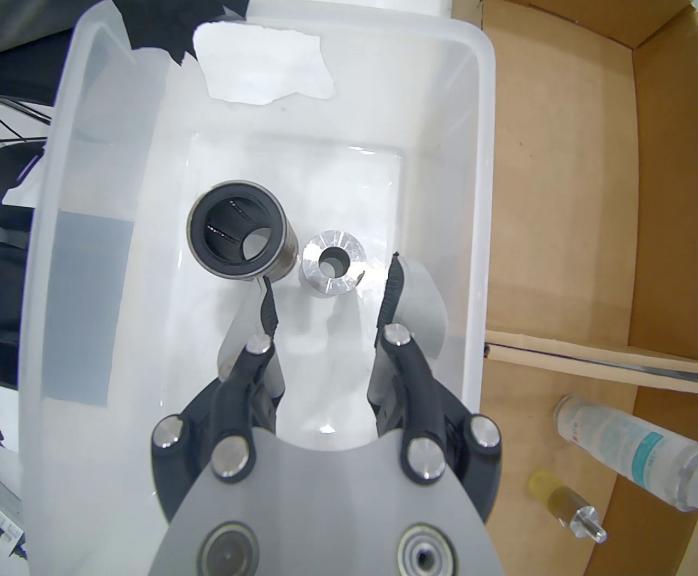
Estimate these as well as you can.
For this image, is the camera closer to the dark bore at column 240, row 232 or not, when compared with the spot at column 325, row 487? No.
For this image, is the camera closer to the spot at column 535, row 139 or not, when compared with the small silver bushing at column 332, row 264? No.
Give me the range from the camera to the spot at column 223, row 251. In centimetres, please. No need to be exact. 15cm.
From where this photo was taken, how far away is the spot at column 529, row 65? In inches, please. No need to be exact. 9in.
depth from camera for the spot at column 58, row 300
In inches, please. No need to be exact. 4in.
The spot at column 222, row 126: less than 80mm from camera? No.
